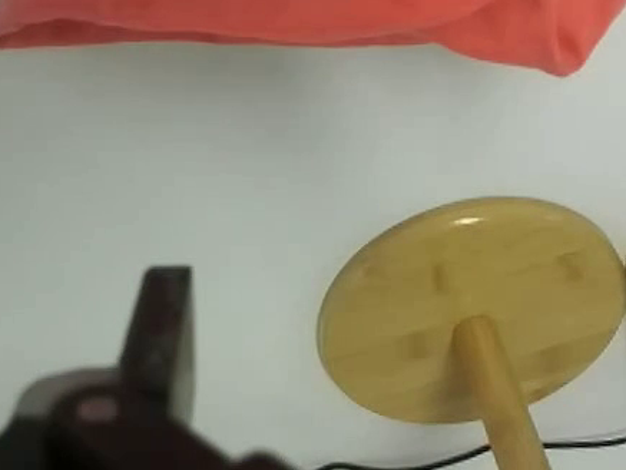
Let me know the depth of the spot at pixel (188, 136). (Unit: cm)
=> 47.0cm
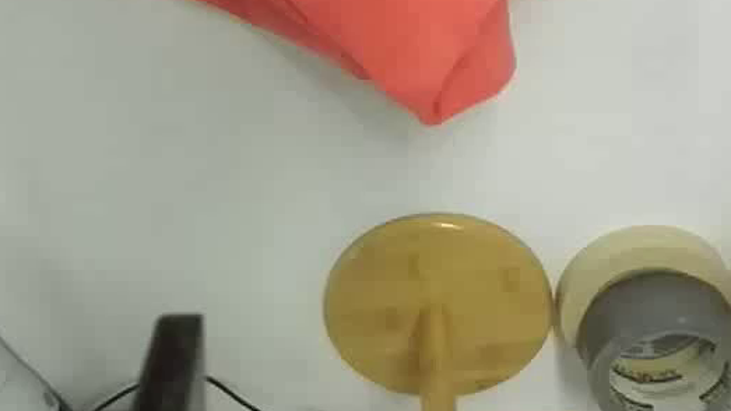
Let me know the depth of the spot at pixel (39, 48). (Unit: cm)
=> 66.3cm
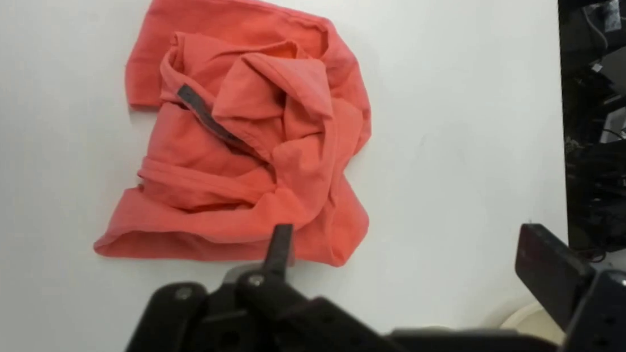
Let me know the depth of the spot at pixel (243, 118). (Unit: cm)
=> 30.2cm
